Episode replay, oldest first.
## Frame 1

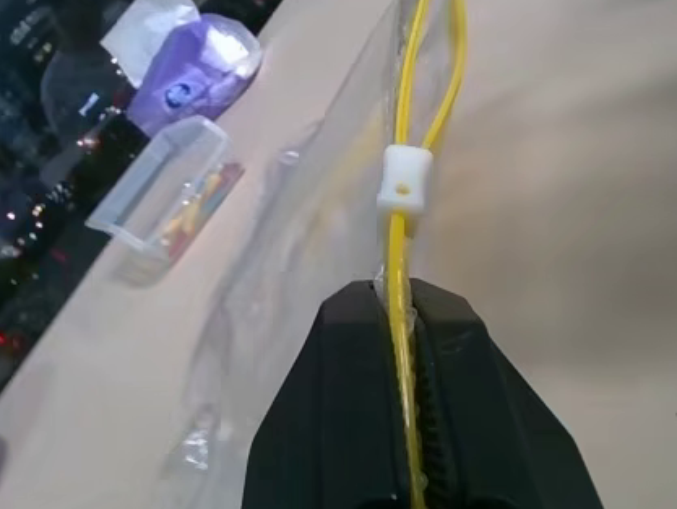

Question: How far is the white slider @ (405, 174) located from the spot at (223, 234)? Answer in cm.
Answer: They're about 28.6 cm apart.

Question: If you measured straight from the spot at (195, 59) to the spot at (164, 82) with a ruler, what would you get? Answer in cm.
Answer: About 3.3 cm, straight-line.

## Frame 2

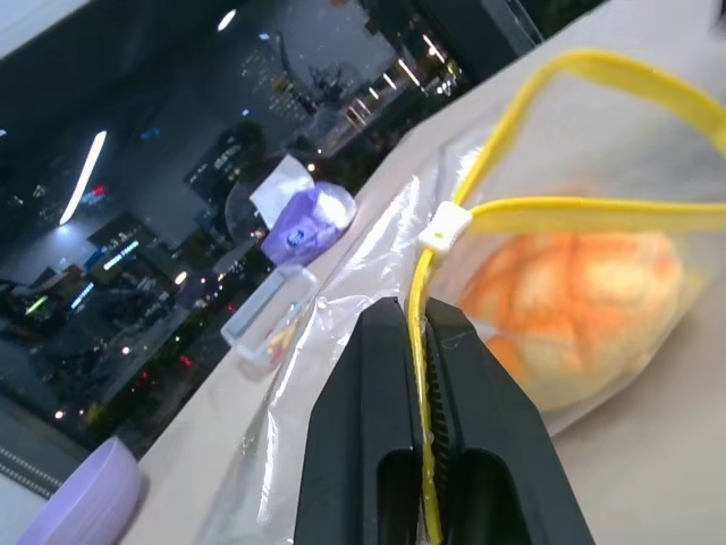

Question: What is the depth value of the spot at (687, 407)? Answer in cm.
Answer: Roughly 13.1 cm.

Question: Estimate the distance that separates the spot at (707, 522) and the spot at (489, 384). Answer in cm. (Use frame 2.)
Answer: I get 8.4 cm.

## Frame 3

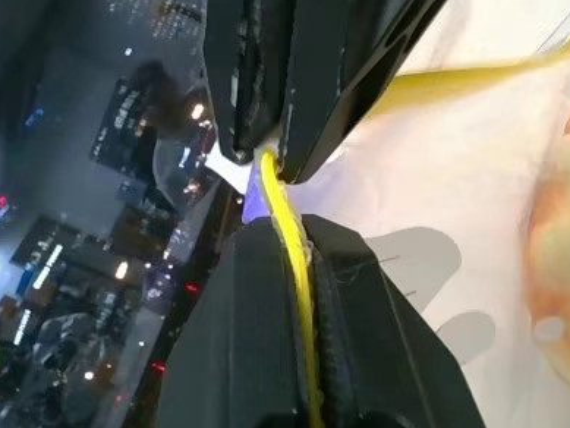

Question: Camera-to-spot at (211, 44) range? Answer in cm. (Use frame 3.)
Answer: Depth: 7.9 cm.

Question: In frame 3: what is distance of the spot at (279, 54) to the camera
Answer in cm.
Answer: The camera is 7.8 cm from the spot at (279, 54).

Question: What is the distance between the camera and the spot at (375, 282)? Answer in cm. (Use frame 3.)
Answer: The depth is 7.5 cm.

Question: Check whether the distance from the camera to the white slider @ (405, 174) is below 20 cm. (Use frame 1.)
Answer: Yes.

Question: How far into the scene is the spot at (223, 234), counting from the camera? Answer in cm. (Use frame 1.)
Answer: 36.8 cm or so.

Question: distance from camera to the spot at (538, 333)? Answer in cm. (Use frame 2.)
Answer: Its depth is about 13.5 cm.

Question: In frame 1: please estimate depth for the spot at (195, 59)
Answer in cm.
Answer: Depth: 54.4 cm.

